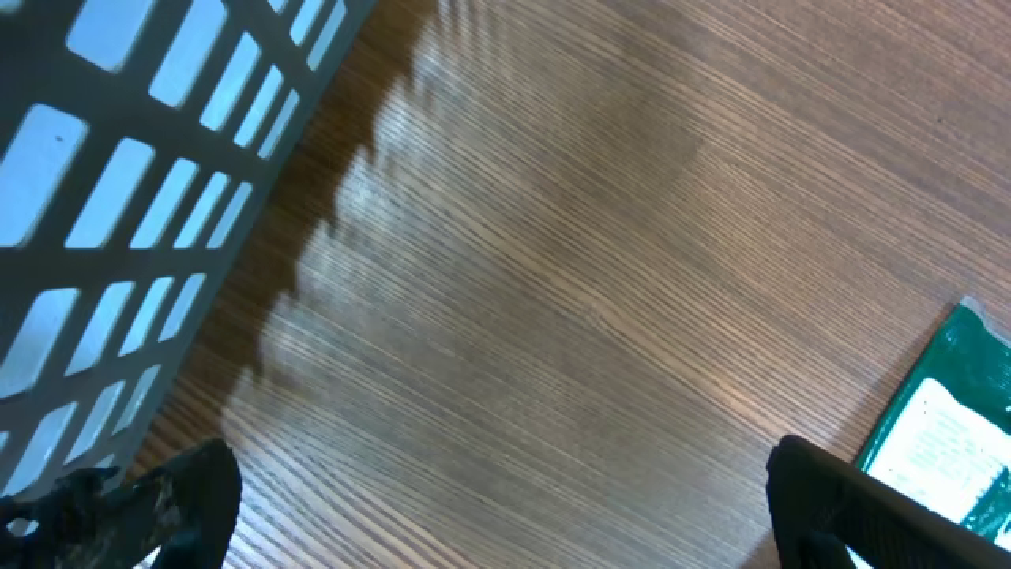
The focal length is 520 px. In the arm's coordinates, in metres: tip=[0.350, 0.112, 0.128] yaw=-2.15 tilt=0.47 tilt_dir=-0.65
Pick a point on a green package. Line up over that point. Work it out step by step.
Green package: pixel (935, 452)
Spot straight below the gripper: (495, 362)
Gap right in the image ~ 0.205 m
Gap up in the image ~ -0.041 m
Image right, in the arm's axes = (cos(yaw), sin(yaw)) = (cos(-2.15), sin(-2.15)) = (-0.547, -0.837)
Image up, in the arm's axes = (-sin(yaw), cos(yaw)) = (0.837, -0.547)
Move = gap right * image right + gap up * image up = 0.205 * (-0.547, -0.837) + (-0.041) * (0.837, -0.547) = (-0.146, -0.149) m
New position = tip + move = (0.350, 0.112) + (-0.146, -0.149) = (0.204, -0.037) m
Length of the move = sqrt((-0.146)**2 + (-0.149)**2) = 0.209 m
Lined up before moving (within 0.02 m)? 0.209 >= 0.02, so no
